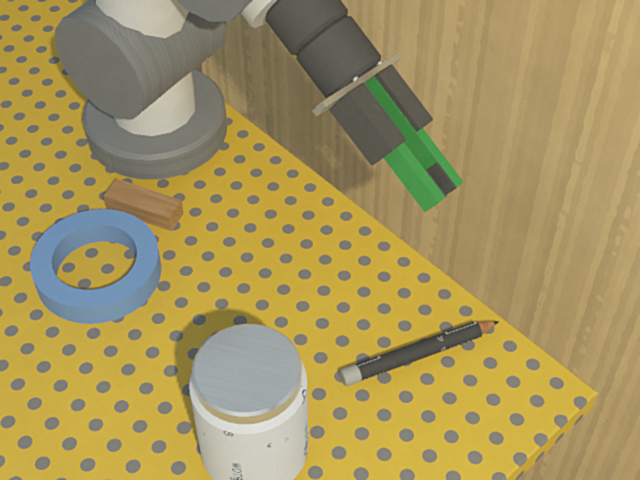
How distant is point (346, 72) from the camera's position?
0.83 meters

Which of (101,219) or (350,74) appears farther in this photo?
(101,219)

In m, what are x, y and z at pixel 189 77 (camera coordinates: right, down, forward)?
(-0.126, -0.157, 1.012)

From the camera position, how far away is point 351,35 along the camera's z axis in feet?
2.75

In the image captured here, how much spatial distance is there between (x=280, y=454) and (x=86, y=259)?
30.5 cm

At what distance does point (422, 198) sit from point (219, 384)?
234mm

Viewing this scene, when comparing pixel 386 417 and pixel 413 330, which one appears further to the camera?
pixel 413 330

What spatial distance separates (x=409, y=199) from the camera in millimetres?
1349

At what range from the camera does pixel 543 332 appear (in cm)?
128.0

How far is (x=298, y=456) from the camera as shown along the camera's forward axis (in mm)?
802

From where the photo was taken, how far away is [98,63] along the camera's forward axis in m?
0.95

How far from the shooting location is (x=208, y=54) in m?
1.00

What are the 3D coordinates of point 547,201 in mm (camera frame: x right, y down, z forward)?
(247, -42, 1139)

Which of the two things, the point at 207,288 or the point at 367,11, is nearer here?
the point at 207,288

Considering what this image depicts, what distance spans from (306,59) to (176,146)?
0.22 meters

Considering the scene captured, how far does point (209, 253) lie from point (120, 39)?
209mm

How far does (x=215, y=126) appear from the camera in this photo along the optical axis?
1036mm
